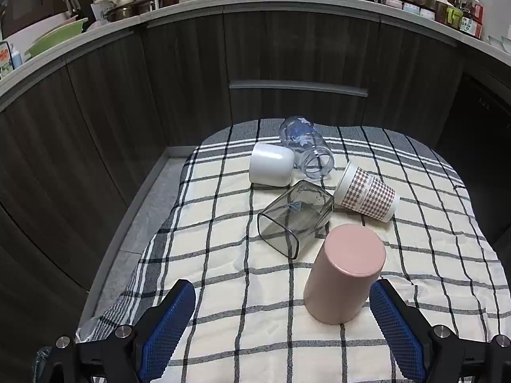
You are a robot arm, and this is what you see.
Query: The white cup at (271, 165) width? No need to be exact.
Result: About 0.07 metres.
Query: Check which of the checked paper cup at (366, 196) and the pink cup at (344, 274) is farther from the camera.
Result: The checked paper cup.
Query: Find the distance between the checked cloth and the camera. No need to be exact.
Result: About 0.24 metres.
